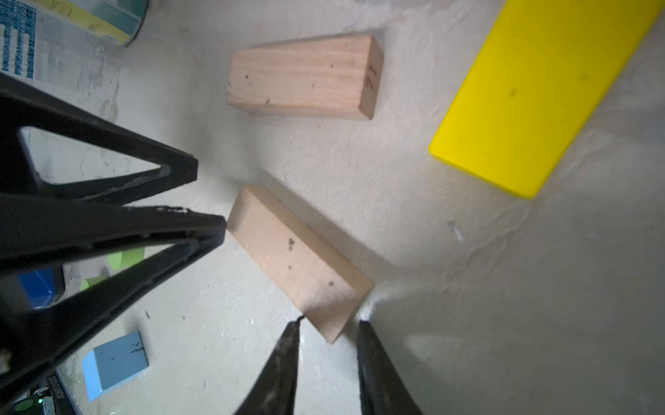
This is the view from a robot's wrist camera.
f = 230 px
Question: How far across, left or right, is the light-blue cube from the jaws? In centimeters, please. Roughly is fine.
Answer: Left 16 centimeters.

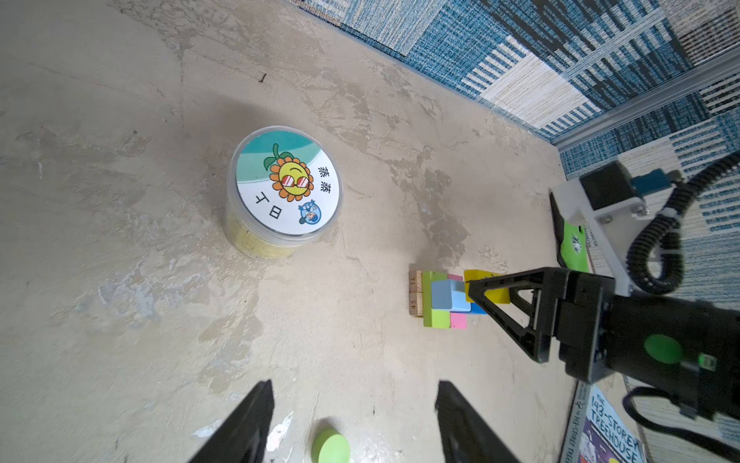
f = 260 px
Question: How far across, left or right, is the sunflower label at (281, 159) from the jaws? In centimeters, please. Roughly is fine.
Answer: Left 5 centimeters.

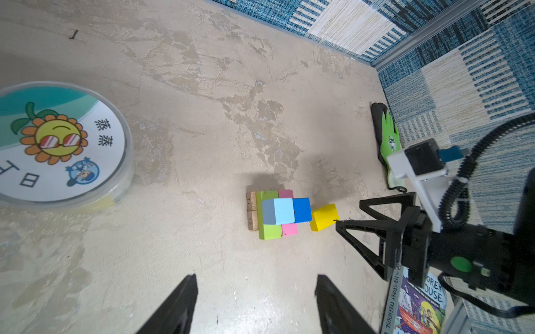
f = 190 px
Question: How far across, left or right, is the light-blue cube at (277, 208) from the jaws? In centimeters, please. Roughly is fine.
Answer: Right 3 centimeters.

